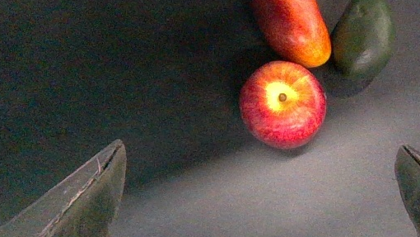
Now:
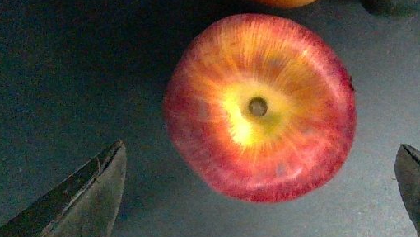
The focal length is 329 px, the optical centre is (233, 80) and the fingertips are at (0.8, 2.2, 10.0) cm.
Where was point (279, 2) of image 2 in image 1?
[300, 61]
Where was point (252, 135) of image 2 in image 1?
[278, 107]
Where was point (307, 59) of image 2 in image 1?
[306, 79]
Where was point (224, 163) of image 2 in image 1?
[264, 115]
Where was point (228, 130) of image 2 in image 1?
[268, 102]
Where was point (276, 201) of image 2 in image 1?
[283, 137]
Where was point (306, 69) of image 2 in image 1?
[305, 83]
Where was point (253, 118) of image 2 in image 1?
[280, 101]
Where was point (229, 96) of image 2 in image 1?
[271, 88]
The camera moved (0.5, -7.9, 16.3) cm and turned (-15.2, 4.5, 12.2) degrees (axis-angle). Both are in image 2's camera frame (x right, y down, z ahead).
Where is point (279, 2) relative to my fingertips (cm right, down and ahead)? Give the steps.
Same point in image 1: (300, 61)
Lens distortion: small
Without the rotation = (300, 61) rotated by (15.2, -4.5, -12.2) degrees = (261, -41)
Parallax in y = -41 - 2 = -43 px
Pixels from centre = -41 - 80 = -121 px
Depth = (focal length × move down - pixels from centre × move ahead) / parallax = (329 × (-7.9) - (-121) × 16.3) / (-43) = (-2599.1 - (-1972.3)) / (-43) = -626.8 / (-43) = 14.6 cm
Right of the camera = (x - centre x) × depth / focal length = (279 - 233) × 14.6 / 329 = 2.0 cm
Down from the camera = (y - centre y) × depth / focal length = (2 - 80) × 14.6 / 329 = -3.5 cm
From the fingertips = (right, down, depth) - fingertips = (2.0, -3.5, 14.6) - (0.8, 2.2, 10.0) = (1.2, -5.7, 4.6) cm
Would closing now pinch that exact spot? no
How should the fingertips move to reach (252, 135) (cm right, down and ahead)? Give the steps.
Same point in image 1: (278, 107)
Lens distortion: small
Without the rotation = (278, 107) rotated by (15.2, -4.5, -12.2) degrees = (248, 12)
Parallax in y = 12 - 135 = -123 px
Pixels from centre = 12 - 80 = -68 px
Depth = (focal length × move down - pixels from centre × move ahead) / parallax = (329 × (-7.9) - (-68) × 16.3) / (-123) = (-2599.1 - (-1108.4)) / (-123) = -1490.7 / (-123) = 12.1 cm
Right of the camera = (x - centre x) × depth / focal length = (252 - 233) × 12.1 / 329 = 0.7 cm
Down from the camera = (y - centre y) × depth / focal length = (135 - 80) × 12.1 / 329 = 2.0 cm
From the fingertips = (right, down, depth) - fingertips = (0.7, 2.0, 12.1) - (0.8, 2.2, 10.0) = (-0.1, -0.2, 2.1) cm
Would closing now pinch that exact spot? no
